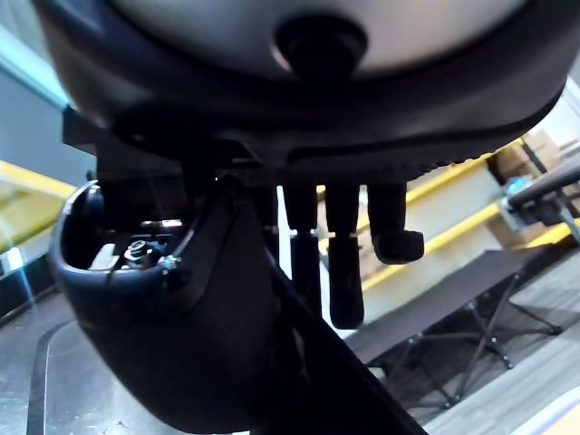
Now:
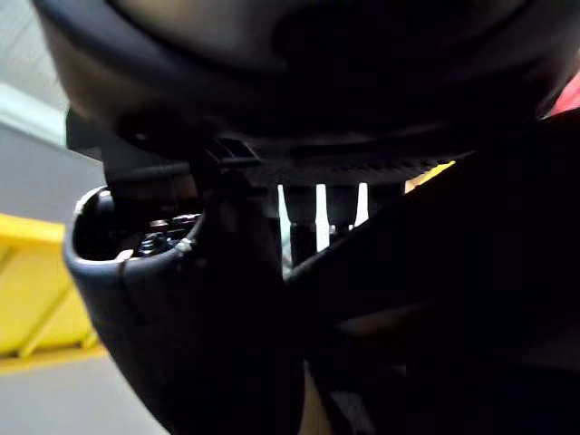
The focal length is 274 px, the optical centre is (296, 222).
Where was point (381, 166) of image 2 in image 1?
on the gripper
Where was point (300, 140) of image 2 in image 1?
on the gripper
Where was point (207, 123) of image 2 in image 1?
on the gripper
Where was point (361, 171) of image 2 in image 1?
on the gripper
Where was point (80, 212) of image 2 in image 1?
on the gripper
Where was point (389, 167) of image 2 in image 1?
on the gripper
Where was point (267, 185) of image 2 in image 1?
on the gripper
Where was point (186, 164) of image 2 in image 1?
moved
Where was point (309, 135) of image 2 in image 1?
on the gripper
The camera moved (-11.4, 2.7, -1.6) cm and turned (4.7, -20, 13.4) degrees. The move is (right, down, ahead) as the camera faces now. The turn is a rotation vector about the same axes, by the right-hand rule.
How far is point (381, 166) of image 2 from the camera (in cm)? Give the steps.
Match in image 1: it moves with the camera, so can't triangulate
Depth by eye: about 7.8 cm
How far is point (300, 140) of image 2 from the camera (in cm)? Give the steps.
Match in image 1: it moves with the camera, so can't triangulate
Depth by eye: about 6.4 cm
